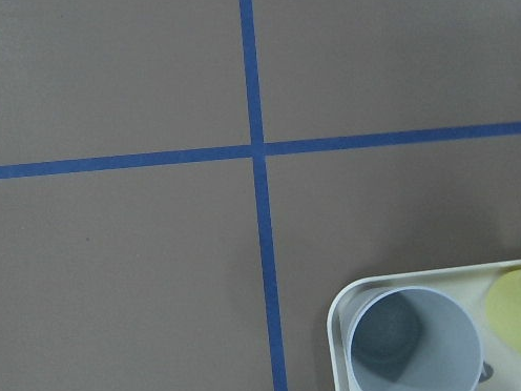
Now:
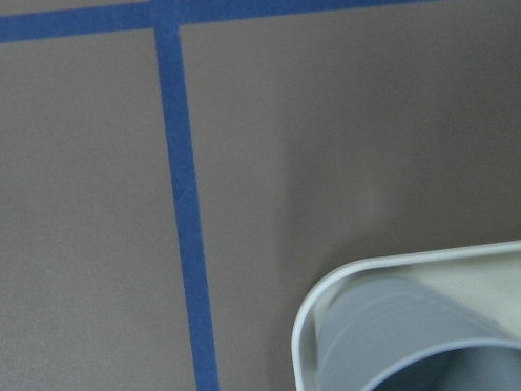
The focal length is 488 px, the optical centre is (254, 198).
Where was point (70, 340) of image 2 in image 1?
[199, 328]
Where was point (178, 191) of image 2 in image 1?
[262, 241]
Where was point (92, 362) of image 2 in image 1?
[211, 342]
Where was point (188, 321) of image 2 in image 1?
[267, 317]
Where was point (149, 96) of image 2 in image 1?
[248, 191]
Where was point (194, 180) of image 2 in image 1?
[271, 235]
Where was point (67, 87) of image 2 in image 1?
[206, 187]
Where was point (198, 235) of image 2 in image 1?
[273, 266]
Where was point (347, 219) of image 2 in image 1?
[355, 256]
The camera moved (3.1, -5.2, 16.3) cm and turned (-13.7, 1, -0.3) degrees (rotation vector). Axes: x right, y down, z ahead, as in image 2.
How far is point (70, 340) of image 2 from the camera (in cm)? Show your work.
Same point in image 1: (199, 328)
Lens distortion: small
Without the rotation = (199, 328) rotated by (13.7, -1, 0.3) degrees = (192, 208)
Parallax in y = 208 - 340 = -132 px
Pixels from centre = 208 - 198 = 10 px
Depth = (focal length * move down - pixels from centre * move ahead) / parallax = (488 * (-5.2) - 10 * 16.3) / (-132) = (-2537.6 - 163) / (-132) = -2700.6 / (-132) = 20.5 cm
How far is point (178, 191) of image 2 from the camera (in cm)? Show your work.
Same point in image 1: (262, 241)
Lens distortion: small
Without the rotation = (262, 241) rotated by (13.7, -1, 0.3) degrees = (254, 124)
Parallax in x = 254 - 178 = 76 px
Pixels from centre = 254 - 254 = 0 px
Depth = (focal length * move right - pixels from centre * move ahead) / parallax = (488 * 3.1 - 0 * 16.3) / 76 = (1512.8 - 0) / 76 = 1512.8 / 76 = 19.9 cm
